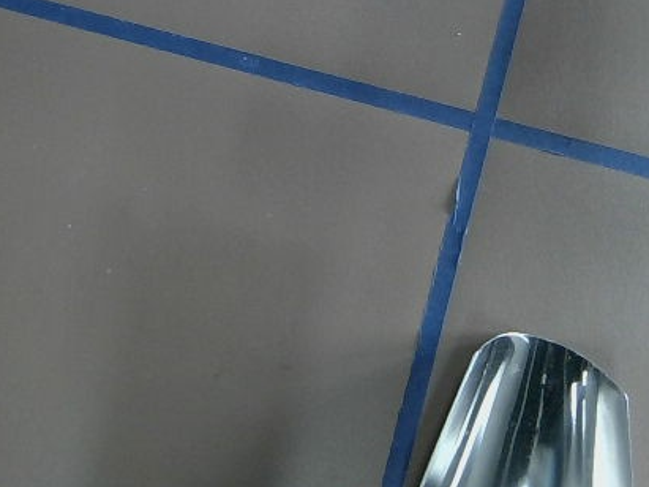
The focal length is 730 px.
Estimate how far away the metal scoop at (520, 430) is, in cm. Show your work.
Physical size ≈ 8.3 cm
Endpoints: (442, 430), (627, 430)
Apparent size = 627 - 442 = 185 px
Depth = focal length * physical size / apparent size = 730 * 8.3 / 185 = 32.8 cm
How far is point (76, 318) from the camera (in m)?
0.355
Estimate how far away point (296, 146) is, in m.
0.364
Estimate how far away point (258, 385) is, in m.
0.350
